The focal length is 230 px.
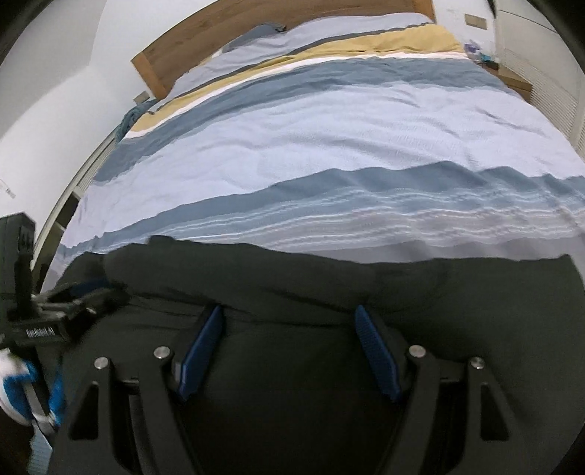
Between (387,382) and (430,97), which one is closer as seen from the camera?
(387,382)

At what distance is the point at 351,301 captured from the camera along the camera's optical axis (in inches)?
4.46

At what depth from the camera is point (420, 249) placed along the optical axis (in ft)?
0.582

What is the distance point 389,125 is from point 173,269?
33.1 centimetres

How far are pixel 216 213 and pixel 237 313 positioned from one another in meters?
0.213

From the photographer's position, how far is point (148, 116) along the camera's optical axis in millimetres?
968

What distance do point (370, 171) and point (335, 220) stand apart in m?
0.081

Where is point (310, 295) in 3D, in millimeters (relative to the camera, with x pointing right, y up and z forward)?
(10, -30, 115)

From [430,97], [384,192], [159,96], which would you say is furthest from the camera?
[159,96]

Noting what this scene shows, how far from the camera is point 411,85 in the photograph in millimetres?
363

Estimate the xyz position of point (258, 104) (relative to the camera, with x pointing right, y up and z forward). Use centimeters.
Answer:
(-8.3, 33.5, 49.7)

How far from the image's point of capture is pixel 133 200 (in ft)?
1.477

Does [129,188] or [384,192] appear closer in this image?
[384,192]

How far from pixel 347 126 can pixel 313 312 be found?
0.984 ft

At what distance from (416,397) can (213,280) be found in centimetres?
11.2

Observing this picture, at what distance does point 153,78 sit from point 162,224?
4.912ft

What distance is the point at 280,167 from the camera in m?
0.312

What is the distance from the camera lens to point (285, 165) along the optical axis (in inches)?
12.22

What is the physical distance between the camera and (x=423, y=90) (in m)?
0.342

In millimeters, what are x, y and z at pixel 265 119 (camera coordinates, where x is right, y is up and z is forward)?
(-54, 246, 425)

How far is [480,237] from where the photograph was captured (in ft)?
0.517

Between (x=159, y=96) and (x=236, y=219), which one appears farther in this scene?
(x=159, y=96)

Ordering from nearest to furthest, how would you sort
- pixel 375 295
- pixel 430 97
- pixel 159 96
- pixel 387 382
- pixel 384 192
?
1. pixel 387 382
2. pixel 375 295
3. pixel 384 192
4. pixel 430 97
5. pixel 159 96
